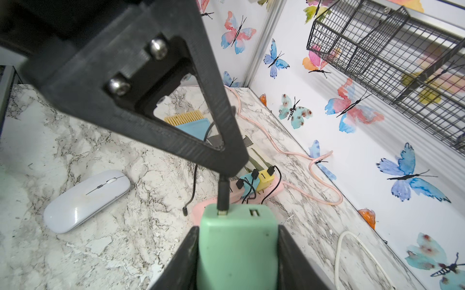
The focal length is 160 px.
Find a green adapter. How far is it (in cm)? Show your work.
Location: (238, 237)
Edges: (198, 246), (277, 246)
Apparent size = 277 - 198 = 79 px
Physical size ~ 3.8 cm
Depth = focal length * physical size / apparent size = 160 * 3.8 / 79 = 7.7 cm
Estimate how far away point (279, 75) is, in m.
0.664
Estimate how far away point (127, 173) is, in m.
0.327
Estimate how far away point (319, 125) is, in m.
0.564
